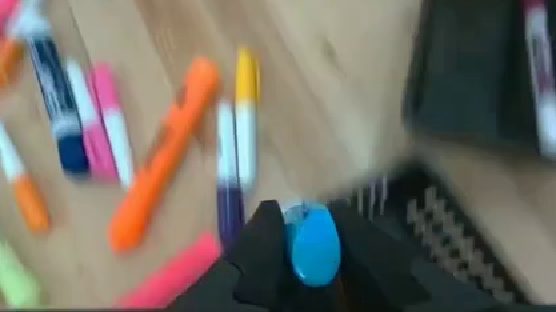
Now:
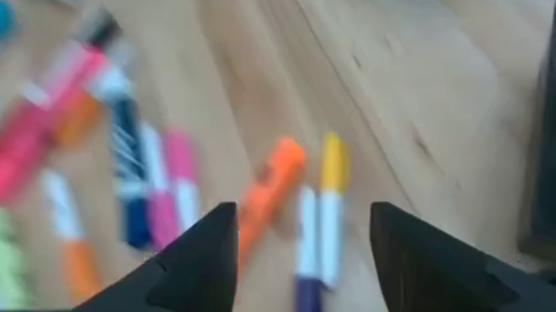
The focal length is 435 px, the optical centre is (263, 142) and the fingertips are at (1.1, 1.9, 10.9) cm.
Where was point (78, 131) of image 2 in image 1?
[3, 73]
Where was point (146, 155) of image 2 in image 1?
[72, 90]
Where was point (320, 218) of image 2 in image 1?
[236, 129]
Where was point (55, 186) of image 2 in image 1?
out of view
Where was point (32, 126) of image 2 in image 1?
out of view
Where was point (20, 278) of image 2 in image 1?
out of view
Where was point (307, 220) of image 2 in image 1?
[224, 133]
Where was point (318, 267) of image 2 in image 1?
[236, 172]
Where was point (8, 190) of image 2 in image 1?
out of view
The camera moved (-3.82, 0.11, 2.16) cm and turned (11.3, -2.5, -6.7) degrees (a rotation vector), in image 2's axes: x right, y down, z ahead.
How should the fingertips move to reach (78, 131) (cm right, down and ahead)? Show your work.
In image 1: (3, 73)
Lens distortion: small
Corrected for the turn = (3, 73) rotated by (-11.3, 2.5, 6.7) degrees = (37, 132)
Parallax in x = 37 - 78 = -41 px
Pixels from centre = 37 - 263 = -226 px
Depth = (focal length * move right - pixels from centre * move ahead) / parallax = (435 * (-3.82) - (-226) * 2.16) / (-41) = (-1661.7 - (-488.16)) / (-41) = -1173.54 / (-41) = 28.6 cm
Right of the camera = (x - centre x) * depth / focal length = (78 - 263) * 28.6 / 435 = -12.2 cm
Down from the camera = (y - centre y) * depth / focal length = (131 - 142) * 28.6 / 435 = -0.7 cm
From the fingertips = (right, down, depth) - fingertips = (-12.2, -0.7, 28.6) - (1.1, 1.9, 10.9) = (-13.3, -2.6, 17.7) cm
Between the fingers? no
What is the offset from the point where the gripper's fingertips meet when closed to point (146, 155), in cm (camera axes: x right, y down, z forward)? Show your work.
In image 1: (72, 90)
Lens distortion: small
Corrected for the turn = (72, 90) rotated by (-11.3, 2.5, 6.7) degrees = (98, 156)
Parallax in x = 98 - 146 = -48 px
Pixels from centre = 98 - 263 = -165 px
Depth = (focal length * move right - pixels from centre * move ahead) / parallax = (435 * (-3.82) - (-165) * 2.16) / (-48) = (-1661.7 - (-356.4)) / (-48) = -1305.3 / (-48) = 27.2 cm
Right of the camera = (x - centre x) * depth / focal length = (146 - 263) * 27.2 / 435 = -7.3 cm
Down from the camera = (y - centre y) * depth / focal length = (155 - 142) * 27.2 / 435 = 0.8 cm
From the fingertips = (right, down, depth) - fingertips = (-7.3, 0.8, 27.2) - (1.1, 1.9, 10.9) = (-8.4, -1.1, 16.3) cm
Between the fingers? no
